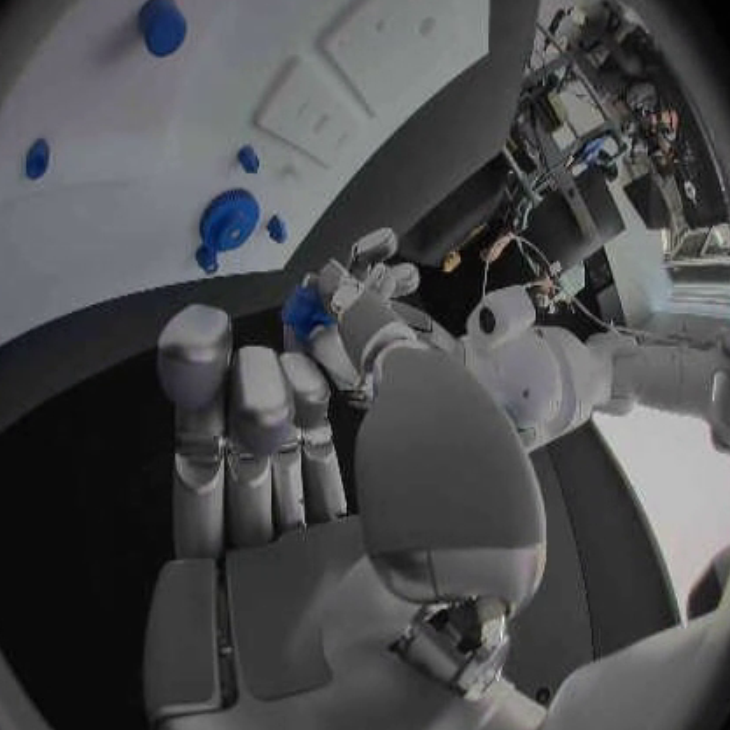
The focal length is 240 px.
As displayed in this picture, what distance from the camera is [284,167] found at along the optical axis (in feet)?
0.62

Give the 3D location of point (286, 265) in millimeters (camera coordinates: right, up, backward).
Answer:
(-132, 138, -374)

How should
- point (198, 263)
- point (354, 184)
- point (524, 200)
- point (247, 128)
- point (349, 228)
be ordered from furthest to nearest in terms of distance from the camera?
point (524, 200), point (349, 228), point (354, 184), point (198, 263), point (247, 128)

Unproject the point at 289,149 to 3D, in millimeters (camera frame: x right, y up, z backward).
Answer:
(-65, 159, -176)

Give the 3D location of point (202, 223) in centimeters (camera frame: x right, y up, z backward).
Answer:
(-14.4, 10.6, -16.8)

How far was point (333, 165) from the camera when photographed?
0.23 meters

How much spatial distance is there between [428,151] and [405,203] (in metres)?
0.15

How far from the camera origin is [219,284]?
27.8 cm

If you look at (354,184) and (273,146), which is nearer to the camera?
(273,146)

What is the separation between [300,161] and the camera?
198 millimetres

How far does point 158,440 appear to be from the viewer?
23.1 cm

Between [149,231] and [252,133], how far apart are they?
10.5 centimetres

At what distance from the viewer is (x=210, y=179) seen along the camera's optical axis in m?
0.14

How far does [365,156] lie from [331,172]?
0.05m

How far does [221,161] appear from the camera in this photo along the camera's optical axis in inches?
5.44

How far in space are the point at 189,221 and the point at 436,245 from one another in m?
1.32

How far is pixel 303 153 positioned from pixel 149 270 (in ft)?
0.57

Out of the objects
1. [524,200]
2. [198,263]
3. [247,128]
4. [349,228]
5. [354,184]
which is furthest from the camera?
[524,200]

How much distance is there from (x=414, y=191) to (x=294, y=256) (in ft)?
0.88

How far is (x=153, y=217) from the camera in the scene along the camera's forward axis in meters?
0.12

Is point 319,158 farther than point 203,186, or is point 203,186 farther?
point 319,158

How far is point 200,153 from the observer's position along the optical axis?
11.8 cm
